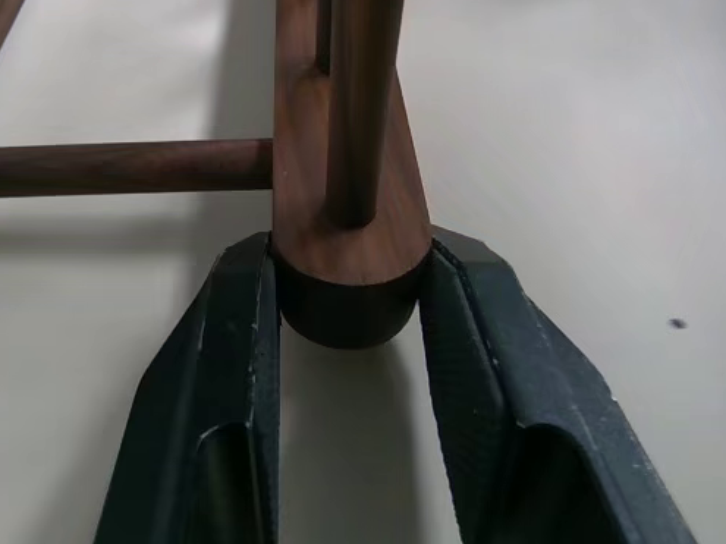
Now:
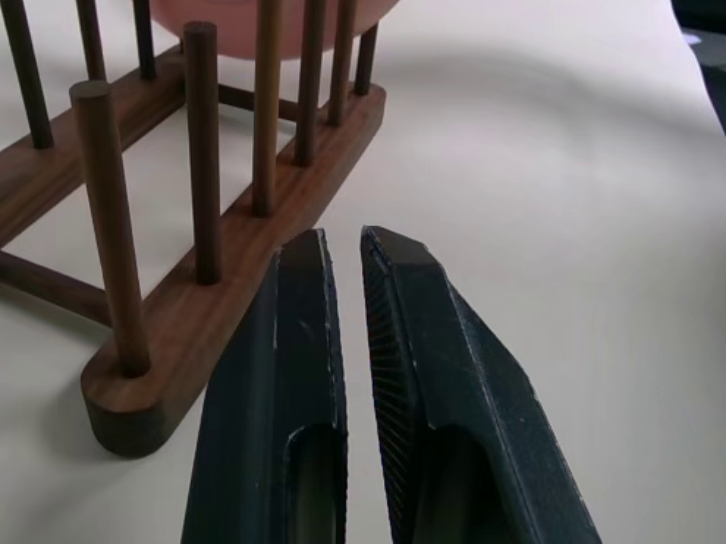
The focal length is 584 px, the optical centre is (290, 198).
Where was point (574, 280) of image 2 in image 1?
out of view
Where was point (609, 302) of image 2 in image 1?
[655, 9]
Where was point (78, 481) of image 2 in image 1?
[119, 420]
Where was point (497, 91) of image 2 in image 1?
out of view
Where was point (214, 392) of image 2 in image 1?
on the gripper
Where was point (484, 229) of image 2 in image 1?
out of view
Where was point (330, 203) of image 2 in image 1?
out of view
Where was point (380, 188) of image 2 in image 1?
out of view
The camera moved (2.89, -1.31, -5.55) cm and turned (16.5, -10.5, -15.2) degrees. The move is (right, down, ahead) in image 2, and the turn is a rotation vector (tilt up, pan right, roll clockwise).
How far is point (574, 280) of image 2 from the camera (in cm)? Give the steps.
Same point in image 1: out of view, so can't triangulate
Estimated depth ≈ 21.8 cm
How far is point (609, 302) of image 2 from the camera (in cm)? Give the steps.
Same point in image 1: (655, 9)
Lens distortion: small
Corrected for the turn = (655, 9) rotated by (-16.5, 10.5, 15.2) degrees = (831, 295)
Disparity in x = 831 - 609 = 222 px
Pixels from centre = 831 - 290 = 541 px
Depth = (focal length * move right - pixels from centre * move ahead) / disparity = (584 * 2.89 - 541 * (-5.55)) / 222 = (1687.76 - (-3002.55)) / 222 = 4690.31 / 222 = 21.1 cm
